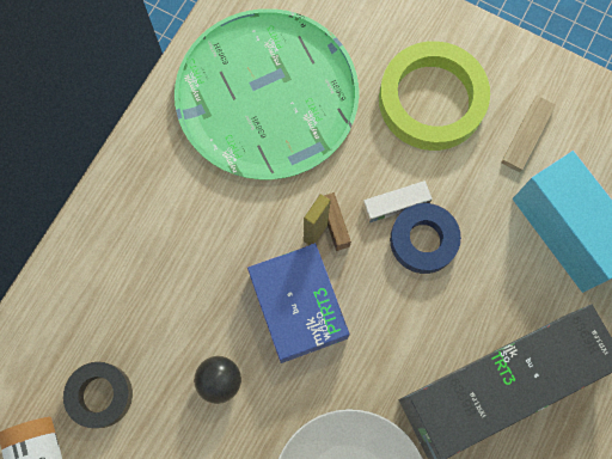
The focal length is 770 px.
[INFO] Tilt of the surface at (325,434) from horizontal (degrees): 49°
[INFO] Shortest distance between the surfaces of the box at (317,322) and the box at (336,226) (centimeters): 2.0 cm
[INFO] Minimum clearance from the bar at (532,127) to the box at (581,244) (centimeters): 1.7 cm
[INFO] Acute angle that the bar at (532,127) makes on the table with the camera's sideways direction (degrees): 61°
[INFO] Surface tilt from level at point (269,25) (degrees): 23°
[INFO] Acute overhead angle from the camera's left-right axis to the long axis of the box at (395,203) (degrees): 18°
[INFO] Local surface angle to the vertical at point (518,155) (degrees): 90°
